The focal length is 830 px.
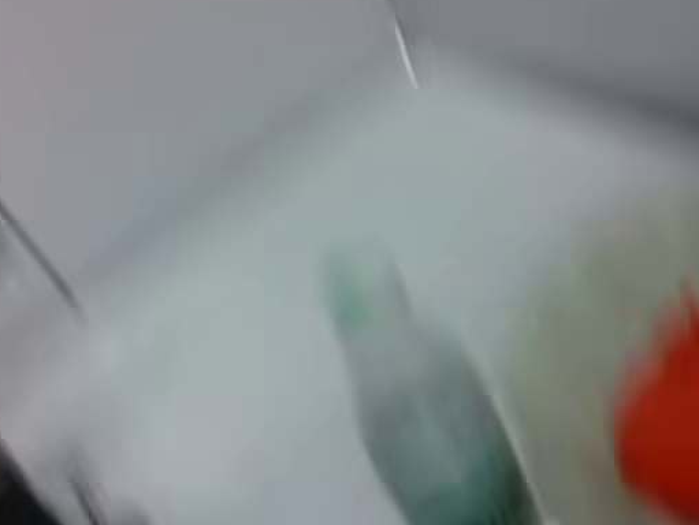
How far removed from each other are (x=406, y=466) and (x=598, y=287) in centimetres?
19.2

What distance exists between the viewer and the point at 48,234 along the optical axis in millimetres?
747

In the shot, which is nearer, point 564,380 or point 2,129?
point 564,380

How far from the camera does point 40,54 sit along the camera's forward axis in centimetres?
68.8

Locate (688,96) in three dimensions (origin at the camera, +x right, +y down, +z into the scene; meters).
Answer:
(0.234, -0.114, 0.576)

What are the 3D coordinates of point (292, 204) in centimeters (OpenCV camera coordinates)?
(-5.1, -5.2, 74.2)

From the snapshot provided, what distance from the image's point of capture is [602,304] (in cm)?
46.4

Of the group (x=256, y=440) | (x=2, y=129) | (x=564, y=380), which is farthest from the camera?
(x=2, y=129)

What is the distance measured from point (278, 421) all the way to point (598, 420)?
225 millimetres

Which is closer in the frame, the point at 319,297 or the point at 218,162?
the point at 319,297

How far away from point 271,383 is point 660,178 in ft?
0.992

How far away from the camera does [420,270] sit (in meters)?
0.605

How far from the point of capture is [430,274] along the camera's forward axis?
596 mm

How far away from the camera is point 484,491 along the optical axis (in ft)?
1.132

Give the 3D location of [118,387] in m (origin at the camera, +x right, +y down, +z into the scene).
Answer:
(-0.185, 0.101, 0.667)

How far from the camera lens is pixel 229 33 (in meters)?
0.764

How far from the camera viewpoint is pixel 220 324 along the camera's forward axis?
0.664 metres

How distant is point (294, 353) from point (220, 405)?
6.5cm

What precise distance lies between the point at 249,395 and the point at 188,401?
56 millimetres

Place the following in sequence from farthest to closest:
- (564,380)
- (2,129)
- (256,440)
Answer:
(2,129), (256,440), (564,380)

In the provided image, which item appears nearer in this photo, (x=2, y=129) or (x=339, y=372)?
(x=339, y=372)

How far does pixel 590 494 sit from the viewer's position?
0.403 meters

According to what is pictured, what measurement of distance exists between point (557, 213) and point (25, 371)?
0.482 m
